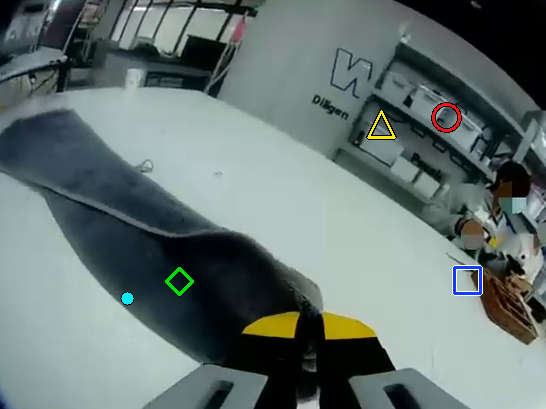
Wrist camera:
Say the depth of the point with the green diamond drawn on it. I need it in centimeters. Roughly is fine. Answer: 21
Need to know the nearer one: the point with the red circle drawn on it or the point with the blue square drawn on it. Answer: point with the blue square drawn on it
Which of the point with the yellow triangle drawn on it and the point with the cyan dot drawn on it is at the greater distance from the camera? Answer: point with the yellow triangle drawn on it
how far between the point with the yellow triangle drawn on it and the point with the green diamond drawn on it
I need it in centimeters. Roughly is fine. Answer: 253
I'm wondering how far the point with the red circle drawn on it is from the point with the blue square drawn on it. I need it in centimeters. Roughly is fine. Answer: 165
